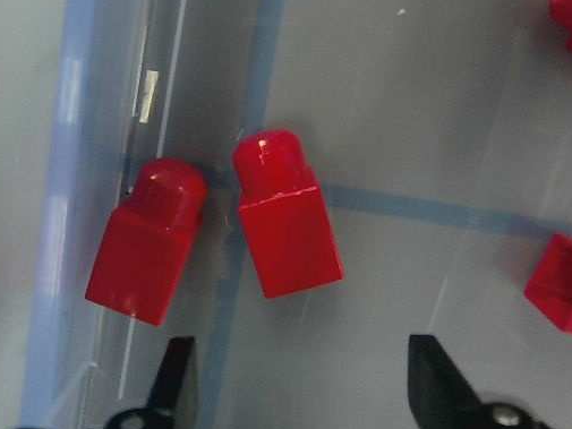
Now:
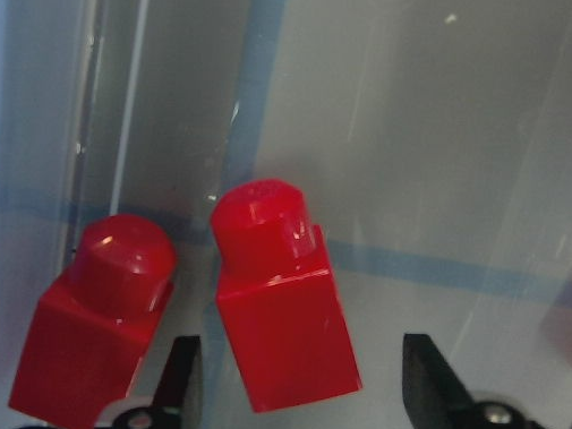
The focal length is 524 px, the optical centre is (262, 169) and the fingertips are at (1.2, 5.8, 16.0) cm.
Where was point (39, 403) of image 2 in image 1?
[108, 295]
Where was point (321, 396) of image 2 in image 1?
[313, 284]
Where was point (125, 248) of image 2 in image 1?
[172, 177]
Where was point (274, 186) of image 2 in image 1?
[277, 131]
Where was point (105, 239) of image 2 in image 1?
[158, 172]
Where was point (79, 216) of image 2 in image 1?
[132, 167]
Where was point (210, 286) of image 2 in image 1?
[229, 220]
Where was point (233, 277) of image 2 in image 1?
[249, 195]
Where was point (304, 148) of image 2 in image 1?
[300, 112]
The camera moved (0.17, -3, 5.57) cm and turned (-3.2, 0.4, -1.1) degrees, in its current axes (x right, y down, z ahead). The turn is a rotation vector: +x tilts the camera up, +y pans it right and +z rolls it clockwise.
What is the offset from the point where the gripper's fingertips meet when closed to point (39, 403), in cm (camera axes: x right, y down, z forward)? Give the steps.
Match in image 1: (108, 295)
Lens distortion: small
Corrected for the turn = (108, 295) rotated by (3.2, -0.4, 1.1) degrees = (104, 262)
Parallax in y = 262 - 403 = -141 px
Pixels from centre = 262 - 169 = 93 px
Depth = (focal length * move down - pixels from centre * move ahead) / parallax = (524 * (-3) - 93 * 5.57) / (-141) = (-1572 - 518.01) / (-141) = -2090.01 / (-141) = 14.8 cm
Right of the camera = (x - centre x) * depth / focal length = (39 - 262) * 14.8 / 524 = -6.3 cm
Down from the camera = (y - centre y) * depth / focal length = (403 - 169) * 14.8 / 524 = 6.6 cm
From the fingertips = (right, down, depth) - fingertips = (-6.3, 6.6, 14.8) - (1.2, 5.8, 16.0) = (-7.5, 0.8, -1.2) cm
Between the fingers? no
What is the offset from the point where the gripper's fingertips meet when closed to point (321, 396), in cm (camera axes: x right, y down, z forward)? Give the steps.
Match in image 1: (313, 284)
Lens distortion: small
Corrected for the turn = (313, 284) rotated by (3.2, -0.4, 1.1) degrees = (307, 255)
Parallax in y = 255 - 396 = -141 px
Pixels from centre = 255 - 169 = 86 px
Depth = (focal length * move down - pixels from centre * move ahead) / parallax = (524 * (-3) - 86 * 5.57) / (-141) = (-1572 - 479.02) / (-141) = -2051.02 / (-141) = 14.5 cm
Right of the camera = (x - centre x) * depth / focal length = (321 - 262) * 14.5 / 524 = 1.6 cm
Down from the camera = (y - centre y) * depth / focal length = (396 - 169) * 14.5 / 524 = 6.3 cm
From the fingertips = (right, down, depth) - fingertips = (1.6, 6.3, 14.5) - (1.2, 5.8, 16.0) = (0.4, 0.5, -1.5) cm
Between the fingers? yes
